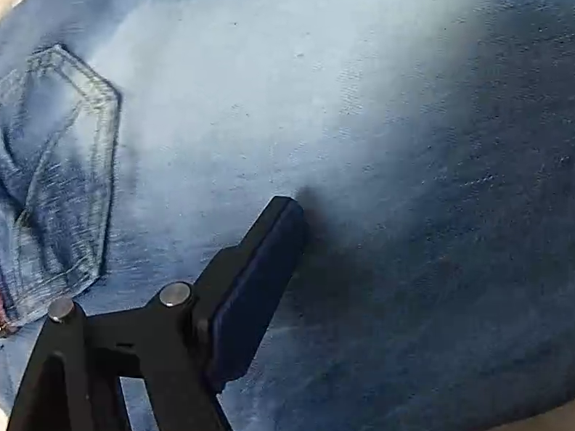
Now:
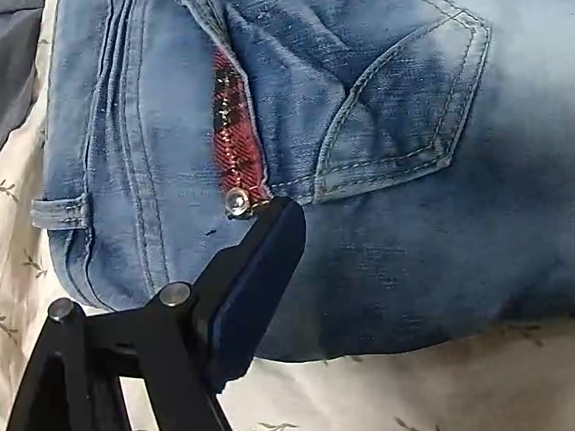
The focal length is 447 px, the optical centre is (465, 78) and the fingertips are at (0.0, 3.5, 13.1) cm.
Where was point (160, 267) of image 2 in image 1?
out of view
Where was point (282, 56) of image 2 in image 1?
out of view
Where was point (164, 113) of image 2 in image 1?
out of view
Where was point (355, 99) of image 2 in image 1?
[22, 223]
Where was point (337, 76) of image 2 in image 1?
[14, 201]
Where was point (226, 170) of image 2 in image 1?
out of view
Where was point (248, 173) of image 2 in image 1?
out of view
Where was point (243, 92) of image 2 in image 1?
out of view
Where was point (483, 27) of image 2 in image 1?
[111, 101]
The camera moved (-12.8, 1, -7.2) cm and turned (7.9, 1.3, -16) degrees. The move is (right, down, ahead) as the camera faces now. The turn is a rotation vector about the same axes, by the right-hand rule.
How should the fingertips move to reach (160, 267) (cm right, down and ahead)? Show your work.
Match in image 1: out of view, so can't triangulate
Depth by eye ≈ 12.0 cm
Right of the camera ≈ -10.7 cm
Down from the camera ≈ 6.7 cm
From the fingertips = (right, down, depth) − fingertips = (-10.7, 6.7, 12.0) − (0.0, 3.5, 13.1) = (-10.7, 3.2, -1.1) cm
If I closed now, would that point be between the fingertips? no
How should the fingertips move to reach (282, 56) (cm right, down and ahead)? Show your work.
Match in image 1: out of view, so can't triangulate
Depth by eye ≈ 15.5 cm
Right of the camera ≈ -6.8 cm
Down from the camera ≈ -0.8 cm
From the fingertips = (right, down, depth) − fingertips = (-6.8, -0.8, 15.5) − (0.0, 3.5, 13.1) = (-6.8, -4.3, 2.4) cm
If I closed now, would that point be between the fingertips? no
